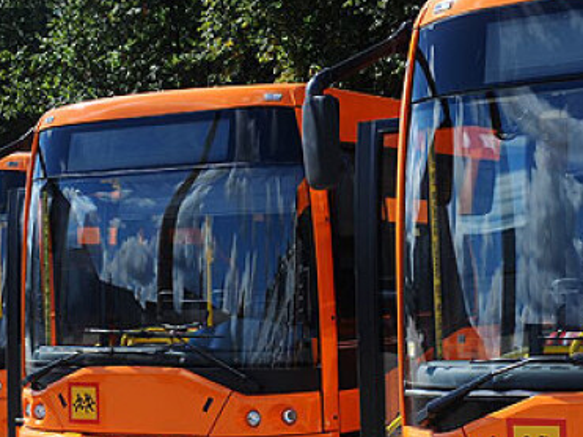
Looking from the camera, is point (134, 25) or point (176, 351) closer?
point (176, 351)

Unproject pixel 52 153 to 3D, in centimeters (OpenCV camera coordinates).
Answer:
(-156, -42, 968)

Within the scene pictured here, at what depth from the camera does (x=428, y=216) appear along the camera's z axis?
6.10 m

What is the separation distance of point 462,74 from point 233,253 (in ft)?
10.3

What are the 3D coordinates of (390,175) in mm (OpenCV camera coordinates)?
(527, -230, 7796)

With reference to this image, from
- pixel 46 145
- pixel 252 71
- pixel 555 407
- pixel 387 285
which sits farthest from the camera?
pixel 252 71

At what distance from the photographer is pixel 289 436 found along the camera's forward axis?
8.75 metres

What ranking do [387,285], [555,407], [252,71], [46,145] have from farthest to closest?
[252,71]
[46,145]
[387,285]
[555,407]

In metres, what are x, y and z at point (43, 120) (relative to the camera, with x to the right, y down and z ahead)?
(-1.63, -0.64, 9.72)

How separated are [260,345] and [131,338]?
0.89m

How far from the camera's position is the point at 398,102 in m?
10.0

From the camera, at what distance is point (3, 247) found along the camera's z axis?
12.9m

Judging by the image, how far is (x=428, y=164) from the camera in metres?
6.13

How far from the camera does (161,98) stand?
9341mm

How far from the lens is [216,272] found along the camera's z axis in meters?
8.89

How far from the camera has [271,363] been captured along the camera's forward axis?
8799mm

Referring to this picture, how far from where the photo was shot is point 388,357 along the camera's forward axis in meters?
7.68

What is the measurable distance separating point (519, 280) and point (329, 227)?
3.24 m

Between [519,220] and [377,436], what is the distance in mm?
1893

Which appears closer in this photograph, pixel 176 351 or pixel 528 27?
pixel 528 27

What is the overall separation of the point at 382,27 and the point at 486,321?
1261 cm

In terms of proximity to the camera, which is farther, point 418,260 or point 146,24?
point 146,24

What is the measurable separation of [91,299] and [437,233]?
12.7ft
